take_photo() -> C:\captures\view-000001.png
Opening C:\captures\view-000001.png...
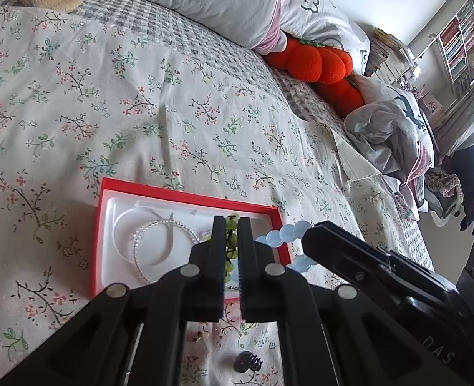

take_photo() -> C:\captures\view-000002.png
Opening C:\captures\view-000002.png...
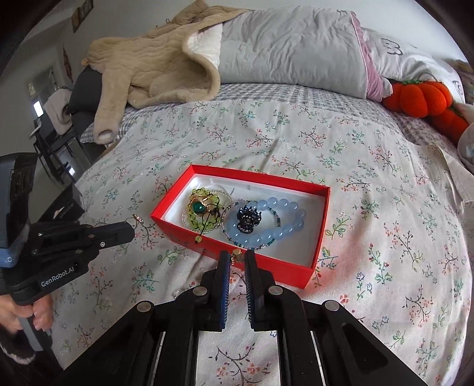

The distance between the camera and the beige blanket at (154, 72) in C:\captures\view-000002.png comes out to 65.8 cm.
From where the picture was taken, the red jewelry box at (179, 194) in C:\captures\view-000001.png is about 19.5 cm away.
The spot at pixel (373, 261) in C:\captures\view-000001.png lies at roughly 10.2 cm from the camera.
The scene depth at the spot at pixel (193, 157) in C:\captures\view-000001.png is 30.1 cm.
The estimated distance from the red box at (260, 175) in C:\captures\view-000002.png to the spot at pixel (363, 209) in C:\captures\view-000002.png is 15.2 cm.
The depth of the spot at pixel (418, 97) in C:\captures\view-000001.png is 138.6 cm.
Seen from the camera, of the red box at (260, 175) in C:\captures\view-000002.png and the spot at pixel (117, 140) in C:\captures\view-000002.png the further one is the spot at pixel (117, 140) in C:\captures\view-000002.png.
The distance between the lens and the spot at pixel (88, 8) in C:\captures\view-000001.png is 25.7 cm.
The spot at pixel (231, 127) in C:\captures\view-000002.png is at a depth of 39.9 cm.
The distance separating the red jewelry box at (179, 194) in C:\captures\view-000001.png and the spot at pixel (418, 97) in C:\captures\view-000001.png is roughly 207.8 cm.
